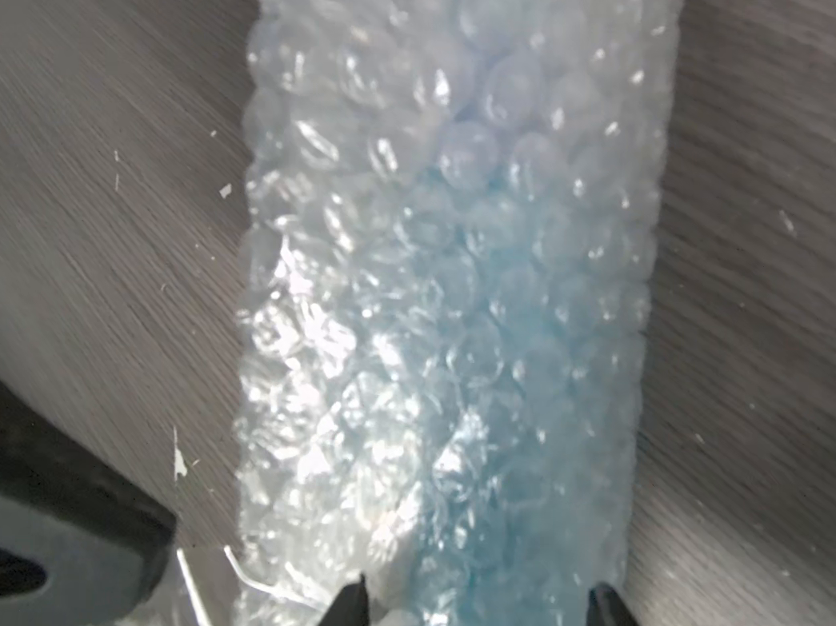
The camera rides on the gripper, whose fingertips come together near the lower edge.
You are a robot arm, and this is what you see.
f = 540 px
In the gripper's forward direction, the gap from the tips to the bubble wrap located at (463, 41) measures 30 millimetres.
Centering the tool tip on the bubble wrap calls for a sideways translation of 5 millimetres left.
